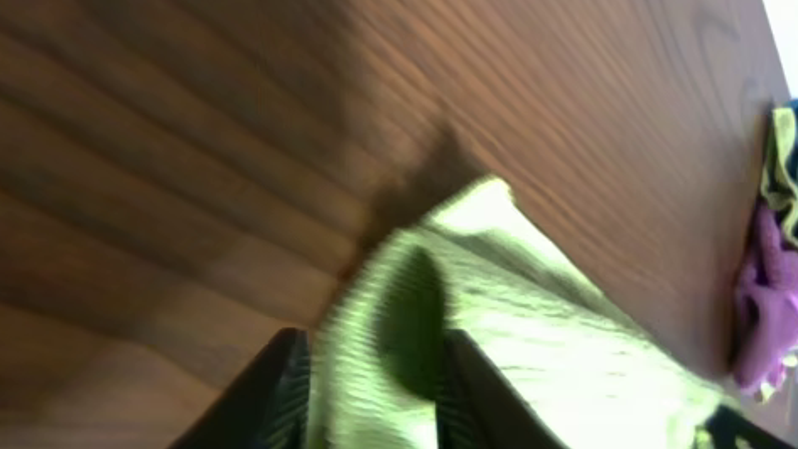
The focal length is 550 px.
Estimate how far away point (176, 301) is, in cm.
11.0
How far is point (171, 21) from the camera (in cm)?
10.5
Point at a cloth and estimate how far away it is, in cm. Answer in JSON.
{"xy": [776, 277], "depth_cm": 45.0}
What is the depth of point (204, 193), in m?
0.113
